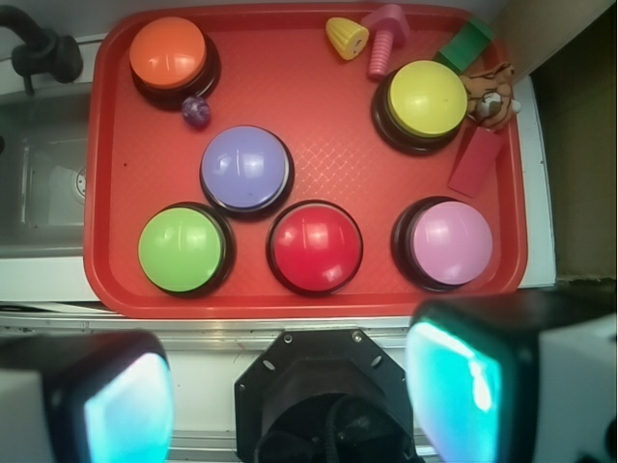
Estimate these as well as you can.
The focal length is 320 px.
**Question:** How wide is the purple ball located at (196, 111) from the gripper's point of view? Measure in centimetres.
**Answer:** I'd say 3 cm.

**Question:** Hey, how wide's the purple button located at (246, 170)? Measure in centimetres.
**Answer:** Approximately 8 cm.

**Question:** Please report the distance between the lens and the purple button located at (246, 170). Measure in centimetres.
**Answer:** It's 27 cm away.

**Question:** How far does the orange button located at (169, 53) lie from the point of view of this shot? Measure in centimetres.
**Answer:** Roughly 27 cm from the viewpoint.

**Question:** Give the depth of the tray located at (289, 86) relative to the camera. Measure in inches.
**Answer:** 12 in.

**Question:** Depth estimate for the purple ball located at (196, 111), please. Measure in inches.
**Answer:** It's roughly 11 in from the lens.

